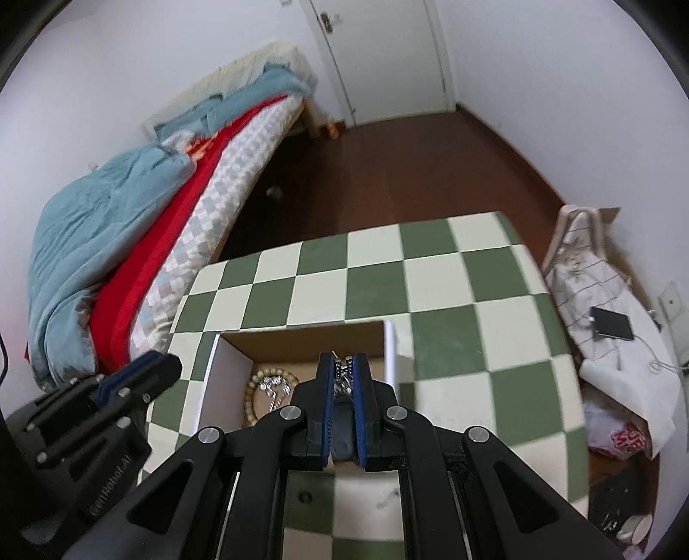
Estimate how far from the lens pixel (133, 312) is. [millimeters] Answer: Looking through the camera, pixel (133, 312) is about 403 millimeters away.
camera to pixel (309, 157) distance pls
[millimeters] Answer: The depth of pixel (309, 157) is 1701 millimeters.
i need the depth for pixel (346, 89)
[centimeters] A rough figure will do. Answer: Relative to the camera, pixel (346, 89) sits at a depth of 163 centimeters.
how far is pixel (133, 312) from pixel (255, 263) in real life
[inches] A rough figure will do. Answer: Pixel (255, 263) and pixel (133, 312) sit about 11 inches from each other.
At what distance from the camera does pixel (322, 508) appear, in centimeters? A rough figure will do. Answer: Looking through the camera, pixel (322, 508) is about 19 centimeters away.
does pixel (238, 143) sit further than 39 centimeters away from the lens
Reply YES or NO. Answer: YES
